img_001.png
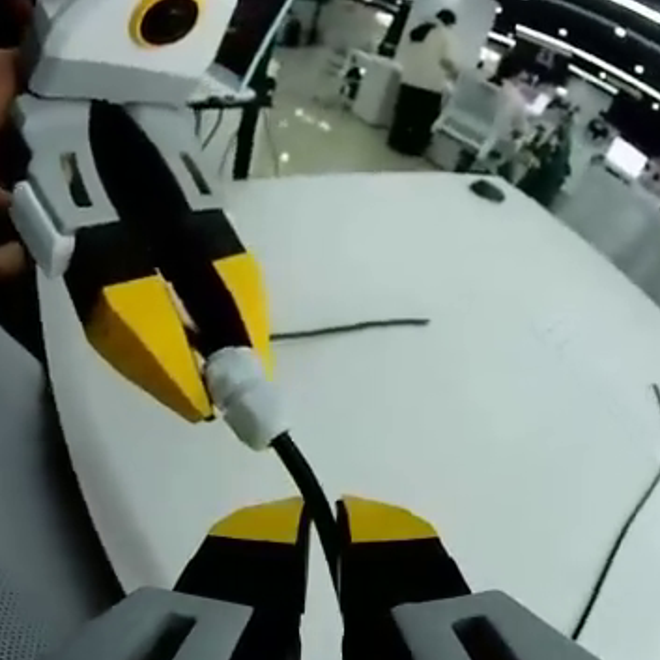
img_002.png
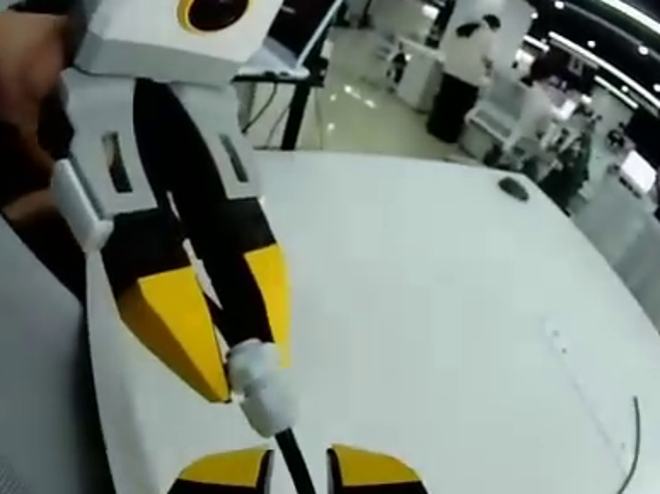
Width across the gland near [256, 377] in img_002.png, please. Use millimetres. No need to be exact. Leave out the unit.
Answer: 17
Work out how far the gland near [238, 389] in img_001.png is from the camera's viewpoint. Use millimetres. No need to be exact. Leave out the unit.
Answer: 114
